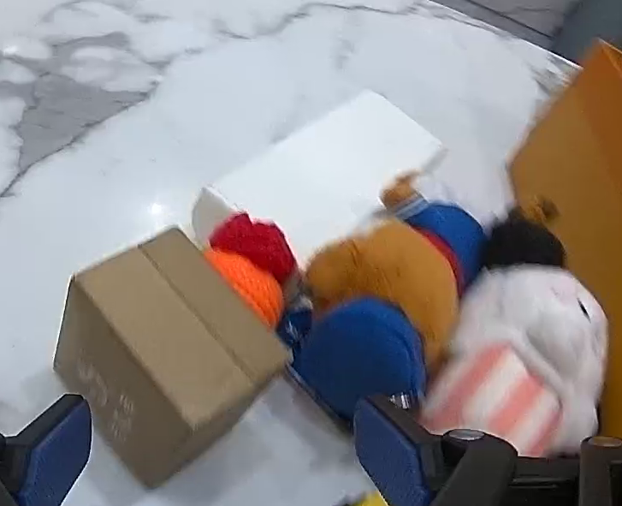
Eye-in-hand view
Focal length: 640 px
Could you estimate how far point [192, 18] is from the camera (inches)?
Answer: It's about 15.2 inches away.
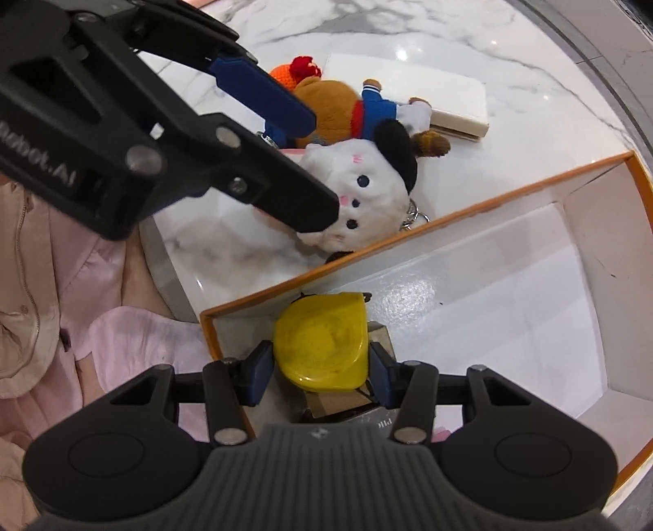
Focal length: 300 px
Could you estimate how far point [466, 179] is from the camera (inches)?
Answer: It's about 9.2 inches away.
